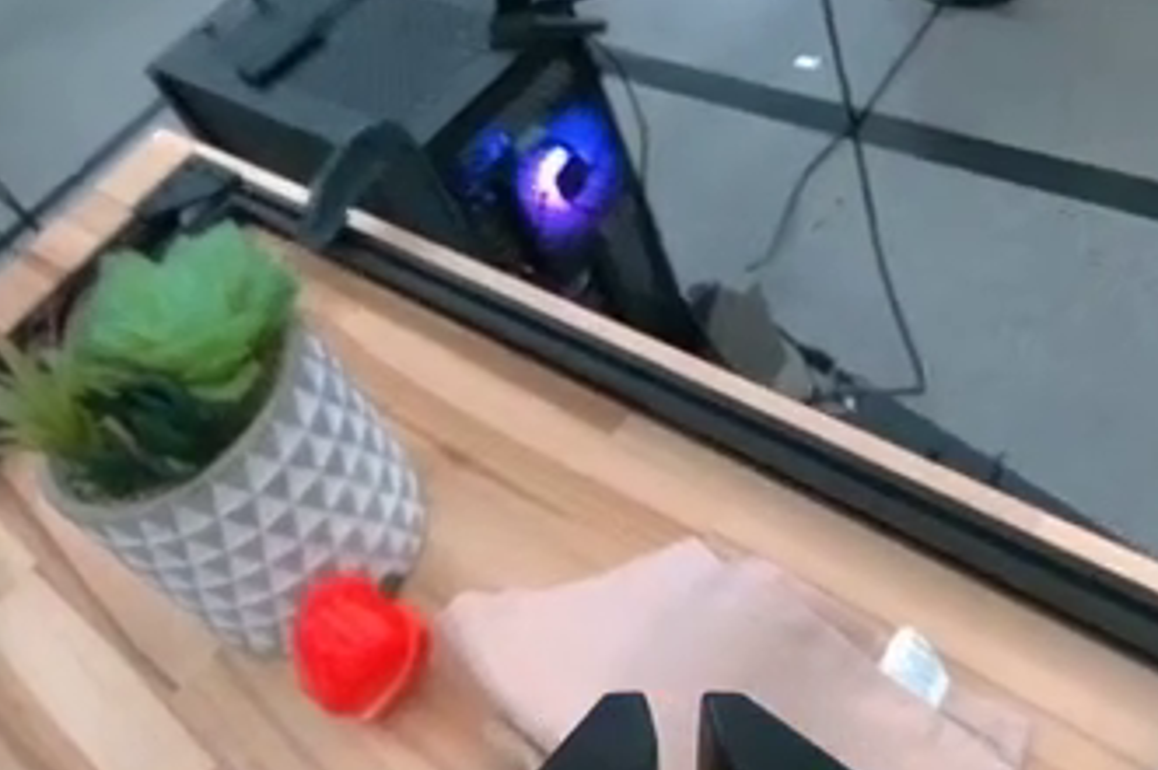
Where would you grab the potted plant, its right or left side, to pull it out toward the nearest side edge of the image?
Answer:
Left
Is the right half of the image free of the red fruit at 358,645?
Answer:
Yes
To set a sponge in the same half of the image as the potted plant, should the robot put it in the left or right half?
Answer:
Left
